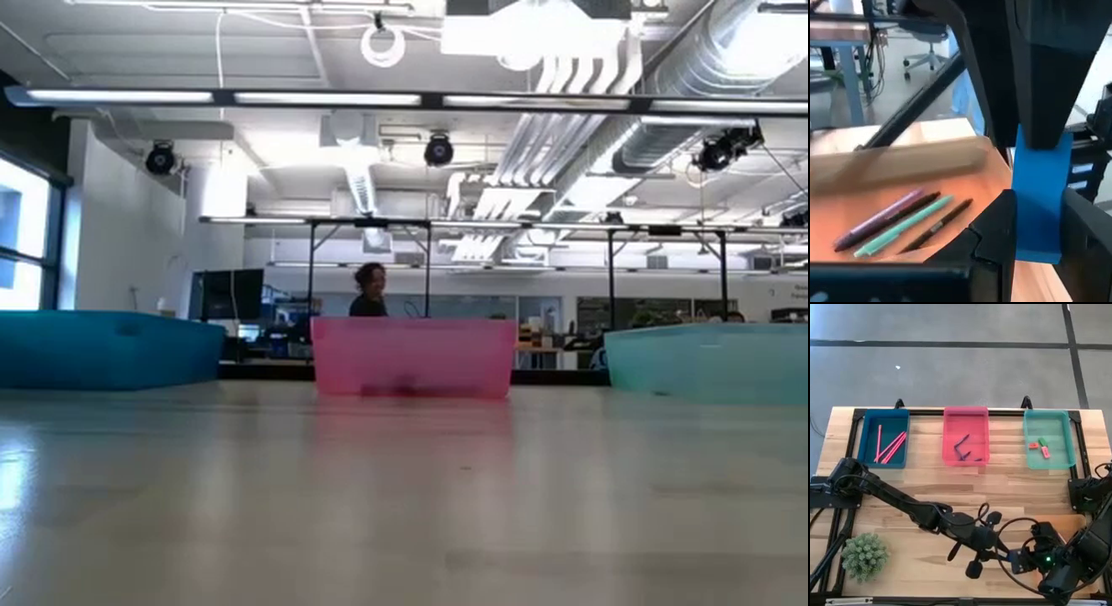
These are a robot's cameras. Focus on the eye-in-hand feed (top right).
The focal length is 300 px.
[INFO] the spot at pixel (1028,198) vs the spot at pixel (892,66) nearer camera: the spot at pixel (1028,198)
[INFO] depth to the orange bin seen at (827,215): 41.5 cm
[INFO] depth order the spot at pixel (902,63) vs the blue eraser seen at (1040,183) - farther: the spot at pixel (902,63)
